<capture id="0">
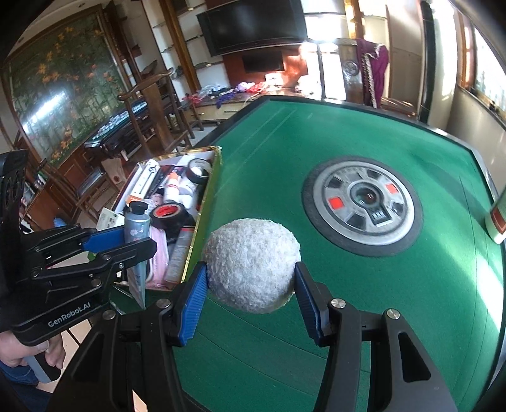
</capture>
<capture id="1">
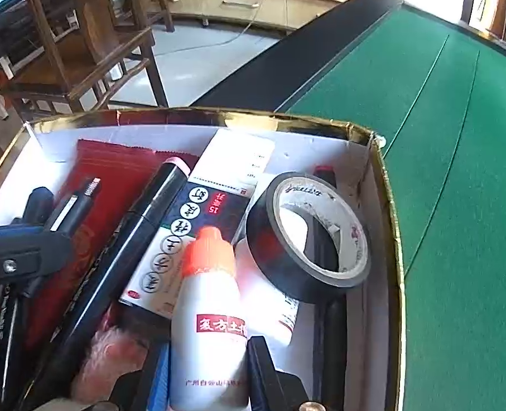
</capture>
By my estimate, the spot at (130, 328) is 12.8 centimetres from the camera.
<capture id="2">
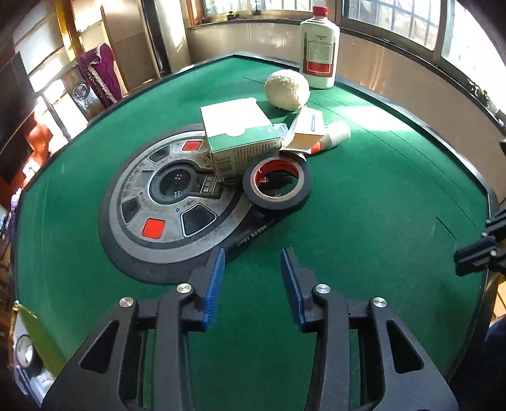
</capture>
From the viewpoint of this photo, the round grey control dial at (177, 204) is 19.4 centimetres away.
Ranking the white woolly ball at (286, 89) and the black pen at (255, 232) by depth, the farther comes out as the white woolly ball.
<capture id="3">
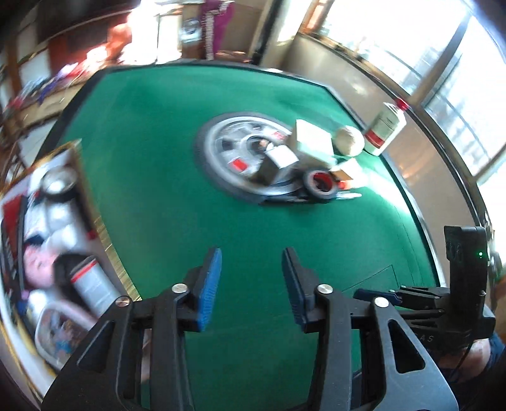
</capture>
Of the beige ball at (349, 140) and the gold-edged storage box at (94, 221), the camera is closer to the gold-edged storage box.
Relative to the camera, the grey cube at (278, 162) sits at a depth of 26.0 centimetres.
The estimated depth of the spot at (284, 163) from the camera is 26.3 centimetres.
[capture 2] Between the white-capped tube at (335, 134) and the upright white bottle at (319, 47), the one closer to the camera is the white-capped tube.
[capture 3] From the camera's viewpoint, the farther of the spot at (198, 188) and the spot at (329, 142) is the spot at (329, 142).
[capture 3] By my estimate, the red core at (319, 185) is 29.4 centimetres from the camera.
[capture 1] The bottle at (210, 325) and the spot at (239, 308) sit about 1.4 centimetres from each other.
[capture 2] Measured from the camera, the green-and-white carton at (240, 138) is 17.6 centimetres away.
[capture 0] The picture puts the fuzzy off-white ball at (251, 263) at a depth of 8.7 centimetres.
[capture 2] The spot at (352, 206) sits 17.9 centimetres from the camera.
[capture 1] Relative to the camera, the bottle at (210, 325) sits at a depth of 10.7 centimetres.
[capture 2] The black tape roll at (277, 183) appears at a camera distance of 19.8 centimetres.
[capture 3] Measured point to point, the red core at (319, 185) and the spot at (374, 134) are 29.4 centimetres apart.
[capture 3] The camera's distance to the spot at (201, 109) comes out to 35.7 centimetres.
